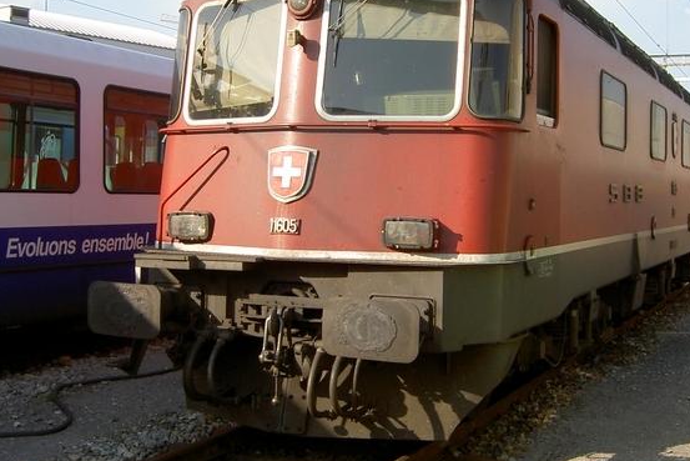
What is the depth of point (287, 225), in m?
6.486
